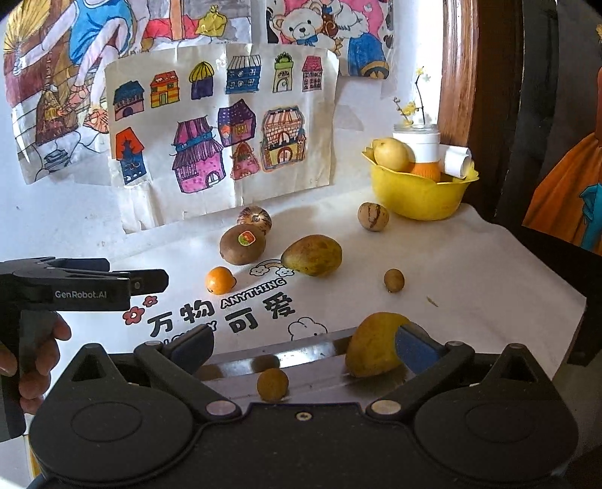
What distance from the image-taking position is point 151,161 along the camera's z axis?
0.34 meters

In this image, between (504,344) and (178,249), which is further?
(178,249)

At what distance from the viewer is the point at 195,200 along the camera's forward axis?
40.6 cm

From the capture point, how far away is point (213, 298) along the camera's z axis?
0.33 meters

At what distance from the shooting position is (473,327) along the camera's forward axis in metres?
0.28

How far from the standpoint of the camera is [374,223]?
42.5 centimetres

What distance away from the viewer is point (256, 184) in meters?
0.45

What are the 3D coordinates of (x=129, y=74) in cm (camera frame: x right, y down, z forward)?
(-22.2, -23.4, 24.6)

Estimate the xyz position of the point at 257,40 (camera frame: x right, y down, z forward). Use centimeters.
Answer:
(-6.8, -32.0, 31.4)

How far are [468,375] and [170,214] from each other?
1.373 feet

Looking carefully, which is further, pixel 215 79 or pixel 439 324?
pixel 215 79

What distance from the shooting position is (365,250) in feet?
1.33

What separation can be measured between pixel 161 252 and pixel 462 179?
21.13 inches

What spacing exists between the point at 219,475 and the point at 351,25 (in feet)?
1.82

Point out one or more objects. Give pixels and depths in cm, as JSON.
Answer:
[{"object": "small brown fruit", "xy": [272, 383], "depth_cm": 22.6}, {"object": "yellow fruit", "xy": [370, 346], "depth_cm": 22.7}]

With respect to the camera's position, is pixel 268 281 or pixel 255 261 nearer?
pixel 268 281

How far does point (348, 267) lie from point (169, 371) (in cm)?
32.6

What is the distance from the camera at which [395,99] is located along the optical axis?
1.506 feet
